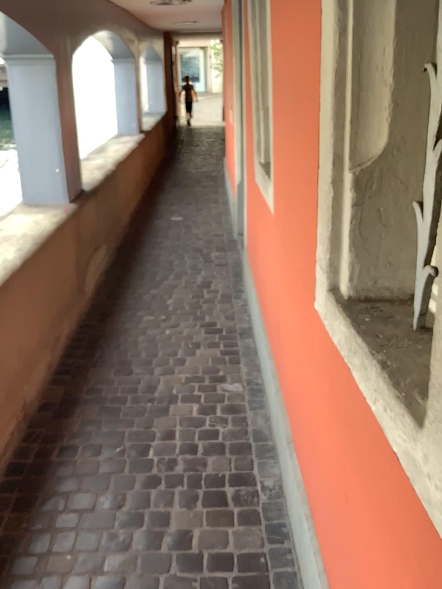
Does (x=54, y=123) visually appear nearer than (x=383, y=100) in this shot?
No

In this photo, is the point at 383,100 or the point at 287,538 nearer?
the point at 383,100

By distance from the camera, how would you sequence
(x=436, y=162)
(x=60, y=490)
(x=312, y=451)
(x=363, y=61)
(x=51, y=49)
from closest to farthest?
1. (x=436, y=162)
2. (x=363, y=61)
3. (x=312, y=451)
4. (x=60, y=490)
5. (x=51, y=49)

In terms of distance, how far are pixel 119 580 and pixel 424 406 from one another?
139 cm

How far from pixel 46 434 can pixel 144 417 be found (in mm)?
423

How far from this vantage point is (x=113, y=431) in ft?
8.44

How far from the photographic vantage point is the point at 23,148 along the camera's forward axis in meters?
3.75

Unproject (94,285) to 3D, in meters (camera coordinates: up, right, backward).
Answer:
(0.06, -0.89, -4.21)

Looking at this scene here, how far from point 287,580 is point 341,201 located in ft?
3.83

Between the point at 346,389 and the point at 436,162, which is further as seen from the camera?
the point at 346,389

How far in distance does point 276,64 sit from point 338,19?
59cm

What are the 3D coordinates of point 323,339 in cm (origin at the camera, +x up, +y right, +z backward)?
(-11, 25, -144)

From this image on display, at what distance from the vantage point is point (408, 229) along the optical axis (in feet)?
4.26

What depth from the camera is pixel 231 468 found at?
233cm

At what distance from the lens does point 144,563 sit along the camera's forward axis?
6.21ft

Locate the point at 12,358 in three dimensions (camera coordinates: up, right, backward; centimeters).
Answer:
(-27, -88, -255)

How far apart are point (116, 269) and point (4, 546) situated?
2.79 m

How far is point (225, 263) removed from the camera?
4653 mm

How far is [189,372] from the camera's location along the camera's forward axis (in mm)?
3038

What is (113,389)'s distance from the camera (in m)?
2.90

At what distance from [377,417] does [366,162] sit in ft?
1.76

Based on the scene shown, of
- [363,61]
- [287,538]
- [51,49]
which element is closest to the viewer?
[363,61]

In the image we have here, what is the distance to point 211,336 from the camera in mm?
3429
